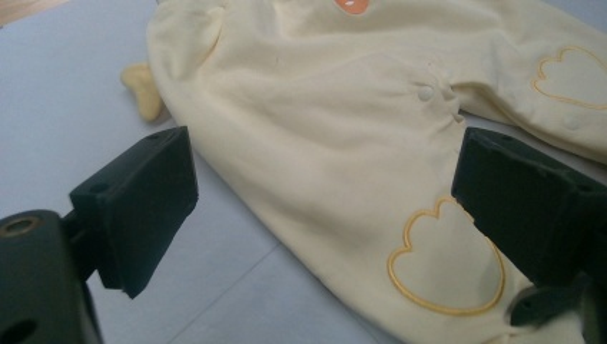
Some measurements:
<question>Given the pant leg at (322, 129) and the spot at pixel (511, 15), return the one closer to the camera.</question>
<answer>The pant leg at (322, 129).</answer>
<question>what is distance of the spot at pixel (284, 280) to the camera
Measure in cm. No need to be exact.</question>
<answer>17 centimetres.</answer>
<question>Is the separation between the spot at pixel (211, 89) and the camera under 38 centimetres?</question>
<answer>Yep.</answer>
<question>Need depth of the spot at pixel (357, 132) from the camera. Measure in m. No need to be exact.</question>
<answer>0.20 metres.</answer>
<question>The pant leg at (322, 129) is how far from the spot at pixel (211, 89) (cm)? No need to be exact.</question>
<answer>8 centimetres.</answer>
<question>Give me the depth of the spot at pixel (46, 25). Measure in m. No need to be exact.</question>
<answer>0.26 metres.</answer>
